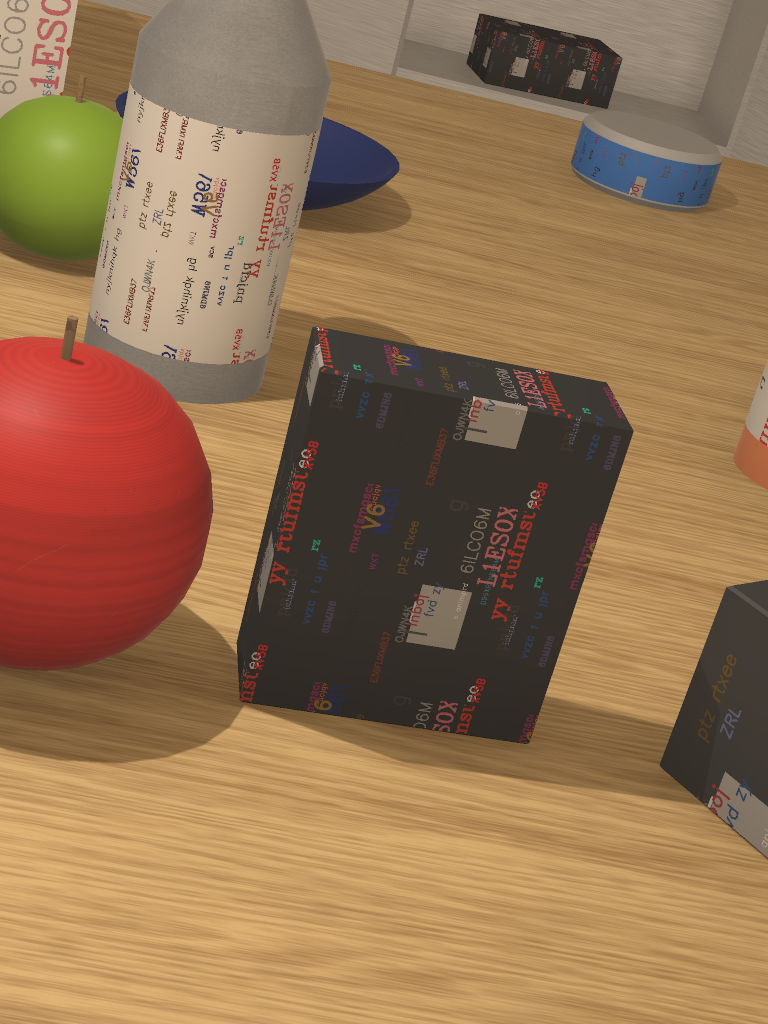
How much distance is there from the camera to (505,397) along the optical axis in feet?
1.32

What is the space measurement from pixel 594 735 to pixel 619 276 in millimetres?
438

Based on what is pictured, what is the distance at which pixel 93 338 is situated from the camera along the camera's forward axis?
1.946 feet

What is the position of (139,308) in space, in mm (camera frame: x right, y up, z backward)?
(-81, 68, -575)

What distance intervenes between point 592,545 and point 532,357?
0.30m

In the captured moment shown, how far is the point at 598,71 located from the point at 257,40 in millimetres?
1527

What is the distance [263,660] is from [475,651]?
0.05 meters

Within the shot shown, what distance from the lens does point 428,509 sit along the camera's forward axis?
0.41m

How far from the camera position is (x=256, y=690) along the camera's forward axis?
1.407 feet

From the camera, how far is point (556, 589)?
0.42 metres

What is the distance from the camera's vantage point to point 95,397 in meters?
0.39

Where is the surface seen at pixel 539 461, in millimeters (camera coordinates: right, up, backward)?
(37, 12, -408)

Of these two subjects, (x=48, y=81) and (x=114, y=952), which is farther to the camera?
(x=48, y=81)

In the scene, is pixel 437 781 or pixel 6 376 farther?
pixel 437 781

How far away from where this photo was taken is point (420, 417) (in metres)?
0.40

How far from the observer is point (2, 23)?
77.6cm

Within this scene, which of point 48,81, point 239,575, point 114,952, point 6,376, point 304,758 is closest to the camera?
point 114,952
